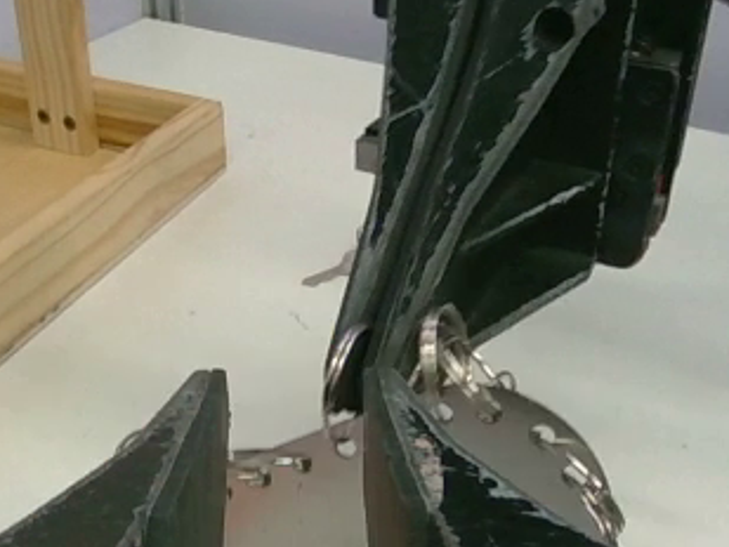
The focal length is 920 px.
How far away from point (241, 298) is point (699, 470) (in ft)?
0.807

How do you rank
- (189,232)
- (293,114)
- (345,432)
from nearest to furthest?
(345,432) → (189,232) → (293,114)

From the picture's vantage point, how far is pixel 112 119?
24.96 inches

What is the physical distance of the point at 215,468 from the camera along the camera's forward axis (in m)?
0.122

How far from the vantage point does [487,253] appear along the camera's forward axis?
205 millimetres

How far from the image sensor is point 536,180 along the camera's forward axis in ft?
0.686

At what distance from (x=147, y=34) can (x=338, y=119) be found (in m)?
0.263

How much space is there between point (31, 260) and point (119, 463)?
38.3cm

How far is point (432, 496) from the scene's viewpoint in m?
0.093

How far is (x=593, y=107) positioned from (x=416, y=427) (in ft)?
0.364

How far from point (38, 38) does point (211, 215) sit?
0.556 feet

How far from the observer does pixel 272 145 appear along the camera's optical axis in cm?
67.1

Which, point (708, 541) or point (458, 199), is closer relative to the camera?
point (458, 199)

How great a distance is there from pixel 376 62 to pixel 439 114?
733mm

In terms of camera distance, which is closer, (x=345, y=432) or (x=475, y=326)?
(x=345, y=432)

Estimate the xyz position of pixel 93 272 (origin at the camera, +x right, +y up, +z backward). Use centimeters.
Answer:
(-15.4, 0.1, -51.3)

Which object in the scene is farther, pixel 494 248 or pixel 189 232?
pixel 189 232

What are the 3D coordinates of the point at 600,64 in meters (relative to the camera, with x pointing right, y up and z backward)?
(0.049, 0.044, -0.197)

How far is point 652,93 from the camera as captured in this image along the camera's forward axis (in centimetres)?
20.2

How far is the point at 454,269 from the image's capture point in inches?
7.52

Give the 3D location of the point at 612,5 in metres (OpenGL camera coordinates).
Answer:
(0.050, 0.055, -0.191)

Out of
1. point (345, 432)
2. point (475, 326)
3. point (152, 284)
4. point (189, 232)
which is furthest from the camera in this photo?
point (189, 232)

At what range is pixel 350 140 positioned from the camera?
2.241ft
